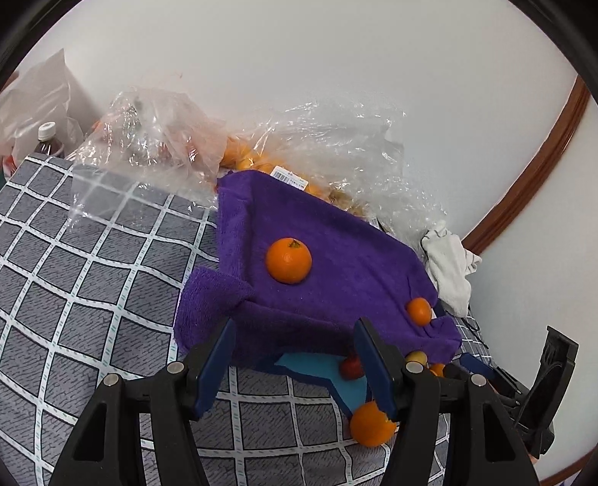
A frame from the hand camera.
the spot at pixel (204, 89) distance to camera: 31.7 cm.
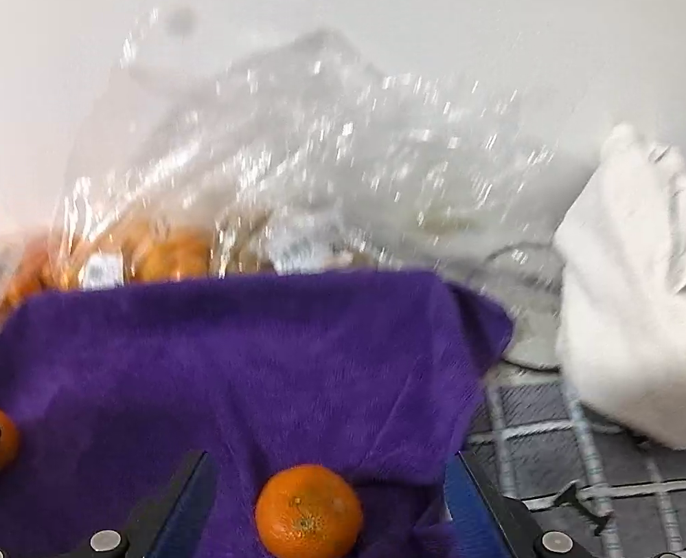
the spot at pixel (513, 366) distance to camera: 22.9 cm.
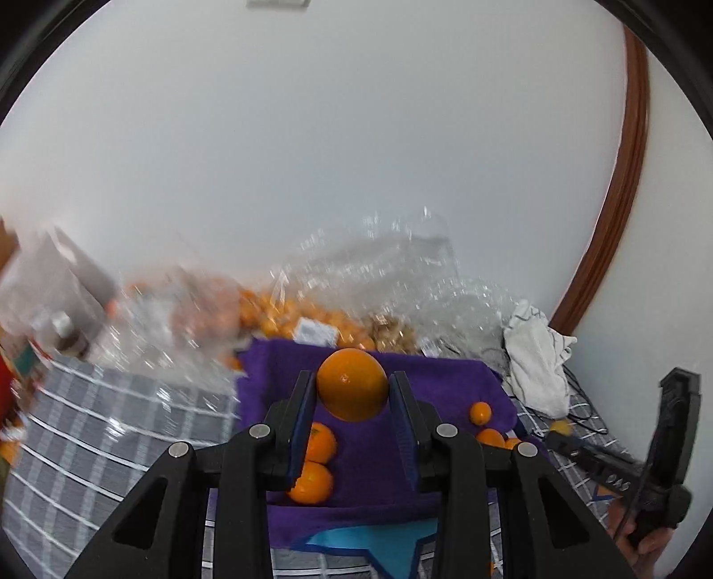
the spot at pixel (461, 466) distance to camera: 6.1 cm.
